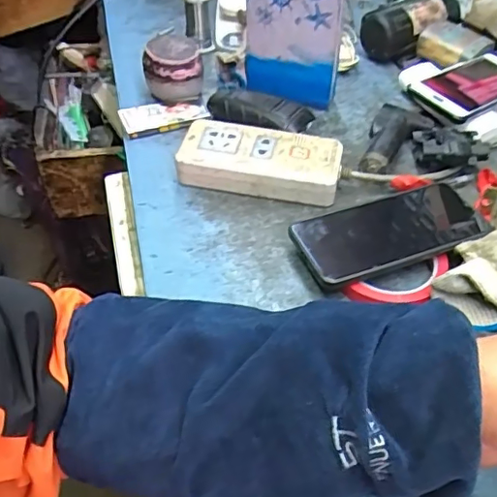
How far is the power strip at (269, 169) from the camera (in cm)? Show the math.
Edge pixels: (177, 150), (340, 174)
Actual span ≈ 15.5 cm
Span in the image = √((340 − 177)² + (174 − 150)²) = 165 px
Focal length ≈ 540 px
Distance from the camera = focal length × actual span / span in the image = 540 × 15.5 / 165 = 50.7 cm
